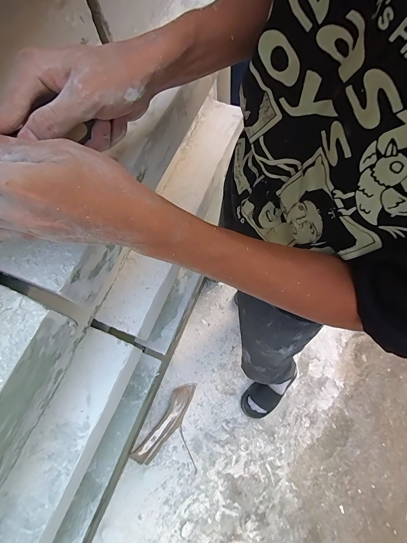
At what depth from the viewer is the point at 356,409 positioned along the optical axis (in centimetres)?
120.0

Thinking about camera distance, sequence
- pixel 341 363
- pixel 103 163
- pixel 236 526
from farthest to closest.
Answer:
pixel 341 363 > pixel 236 526 > pixel 103 163

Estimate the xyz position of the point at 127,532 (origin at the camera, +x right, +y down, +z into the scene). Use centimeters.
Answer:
(-27.1, 93.4, 106.7)

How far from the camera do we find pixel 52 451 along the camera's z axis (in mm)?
488

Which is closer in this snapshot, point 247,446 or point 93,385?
point 93,385

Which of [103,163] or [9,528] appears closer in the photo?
[103,163]

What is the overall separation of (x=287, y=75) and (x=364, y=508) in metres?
1.404

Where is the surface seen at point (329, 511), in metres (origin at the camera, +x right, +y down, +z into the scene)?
(0.458, 0.874, 1.088)

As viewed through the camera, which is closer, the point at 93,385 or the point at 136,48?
the point at 136,48

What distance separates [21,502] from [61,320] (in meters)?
0.362

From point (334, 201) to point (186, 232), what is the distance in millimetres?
136

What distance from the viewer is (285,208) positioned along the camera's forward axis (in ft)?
1.127

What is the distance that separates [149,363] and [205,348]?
535mm

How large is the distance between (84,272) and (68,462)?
0.357m

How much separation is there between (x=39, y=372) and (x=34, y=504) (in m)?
0.309

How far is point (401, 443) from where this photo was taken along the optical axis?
1145 mm

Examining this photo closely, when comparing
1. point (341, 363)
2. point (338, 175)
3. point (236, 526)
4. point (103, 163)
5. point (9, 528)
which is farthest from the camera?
point (341, 363)

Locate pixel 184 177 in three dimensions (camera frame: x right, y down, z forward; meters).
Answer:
(-0.042, -0.210, 0.668)

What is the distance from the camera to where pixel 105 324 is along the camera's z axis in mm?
569

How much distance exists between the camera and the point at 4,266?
0.305m

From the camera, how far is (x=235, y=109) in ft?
2.395

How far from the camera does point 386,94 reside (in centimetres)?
19.2

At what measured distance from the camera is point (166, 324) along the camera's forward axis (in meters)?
0.841
